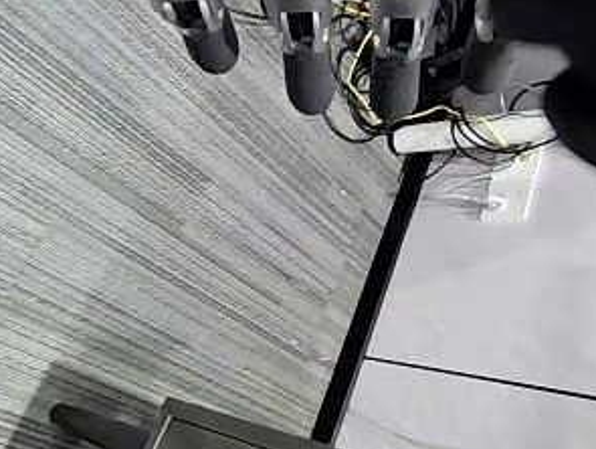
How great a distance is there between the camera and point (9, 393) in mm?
737

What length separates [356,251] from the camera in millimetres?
1135

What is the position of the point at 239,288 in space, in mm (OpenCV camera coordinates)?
(-84, 94, 955)

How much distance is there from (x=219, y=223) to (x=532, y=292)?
46.7 cm

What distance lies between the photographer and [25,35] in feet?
2.341

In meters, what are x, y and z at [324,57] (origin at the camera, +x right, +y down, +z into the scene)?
(0.007, -0.045, 0.167)

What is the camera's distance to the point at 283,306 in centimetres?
102.3

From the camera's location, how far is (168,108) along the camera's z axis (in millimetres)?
845

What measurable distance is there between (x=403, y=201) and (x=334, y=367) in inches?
12.38

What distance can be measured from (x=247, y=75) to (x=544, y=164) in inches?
19.38

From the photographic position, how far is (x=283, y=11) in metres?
0.145

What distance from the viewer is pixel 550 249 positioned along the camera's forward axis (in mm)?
921

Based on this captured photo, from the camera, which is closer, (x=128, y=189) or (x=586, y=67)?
(x=586, y=67)

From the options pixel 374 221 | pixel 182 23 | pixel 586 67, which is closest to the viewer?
pixel 586 67

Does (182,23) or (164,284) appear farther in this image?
(164,284)

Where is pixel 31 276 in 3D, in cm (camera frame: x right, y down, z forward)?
(-29.2, 5.6, 74.2)

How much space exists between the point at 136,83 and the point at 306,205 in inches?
13.66

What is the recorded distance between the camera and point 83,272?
78.5 cm

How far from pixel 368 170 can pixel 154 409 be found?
538 millimetres

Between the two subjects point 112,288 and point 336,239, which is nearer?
point 112,288

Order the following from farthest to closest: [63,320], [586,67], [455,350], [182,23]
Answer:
1. [455,350]
2. [63,320]
3. [182,23]
4. [586,67]

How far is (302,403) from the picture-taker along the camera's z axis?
1065 mm

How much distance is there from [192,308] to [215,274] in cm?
5.7
